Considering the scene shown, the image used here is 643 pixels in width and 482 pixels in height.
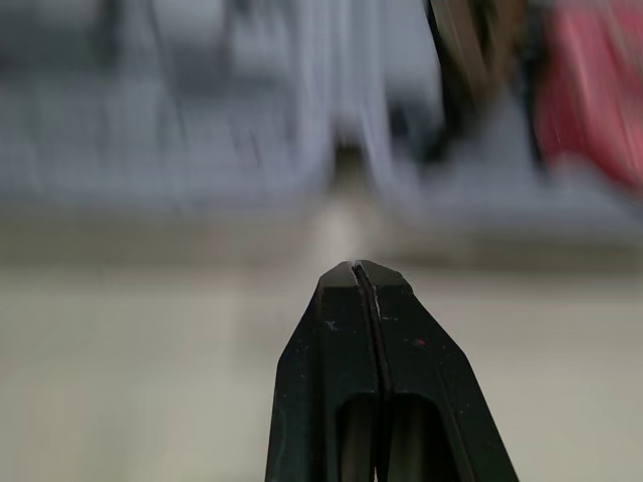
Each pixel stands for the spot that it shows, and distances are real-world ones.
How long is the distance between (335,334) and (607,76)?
0.103 m

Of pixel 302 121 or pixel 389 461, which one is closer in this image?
pixel 389 461

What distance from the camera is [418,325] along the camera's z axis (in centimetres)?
6.4

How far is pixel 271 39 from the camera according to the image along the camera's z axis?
0.105 meters

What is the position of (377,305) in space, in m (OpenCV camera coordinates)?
(0.010, 0.011, 0.069)

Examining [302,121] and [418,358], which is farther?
[302,121]

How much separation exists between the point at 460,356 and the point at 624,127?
8.4 centimetres

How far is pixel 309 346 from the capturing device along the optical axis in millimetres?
61

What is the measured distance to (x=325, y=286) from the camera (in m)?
0.077

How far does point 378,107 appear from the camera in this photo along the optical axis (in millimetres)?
101

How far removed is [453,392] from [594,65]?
0.098 meters

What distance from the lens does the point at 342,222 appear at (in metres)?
0.105

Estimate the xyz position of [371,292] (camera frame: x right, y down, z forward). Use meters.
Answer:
(0.009, 0.009, 0.073)

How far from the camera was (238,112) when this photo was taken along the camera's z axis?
0.341 feet

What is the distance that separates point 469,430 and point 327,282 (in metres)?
0.037

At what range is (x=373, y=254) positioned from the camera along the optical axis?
106 millimetres

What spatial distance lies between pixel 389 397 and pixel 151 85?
0.096m

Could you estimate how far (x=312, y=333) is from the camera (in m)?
0.065

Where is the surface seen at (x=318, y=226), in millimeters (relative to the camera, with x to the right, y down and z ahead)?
(-1, -4, 105)
